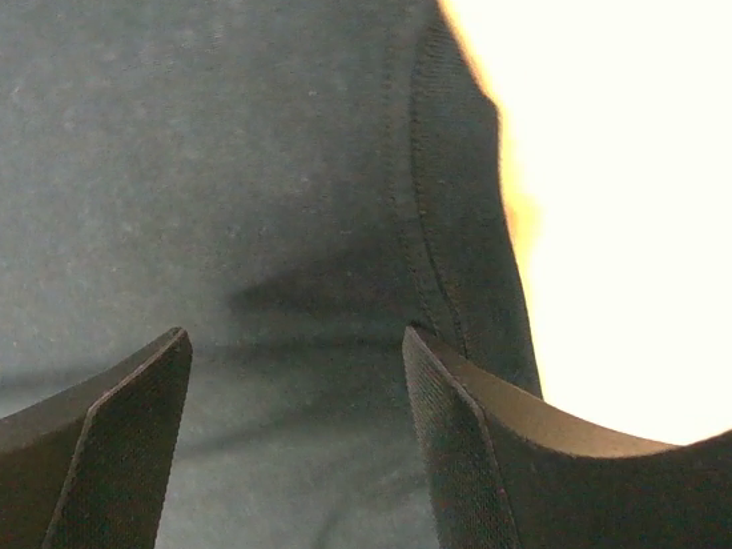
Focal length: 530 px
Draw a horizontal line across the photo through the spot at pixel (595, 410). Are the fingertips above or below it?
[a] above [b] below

[a]

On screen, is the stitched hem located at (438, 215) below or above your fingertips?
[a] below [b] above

[b]

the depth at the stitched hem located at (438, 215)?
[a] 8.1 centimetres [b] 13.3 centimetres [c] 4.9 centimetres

[b]

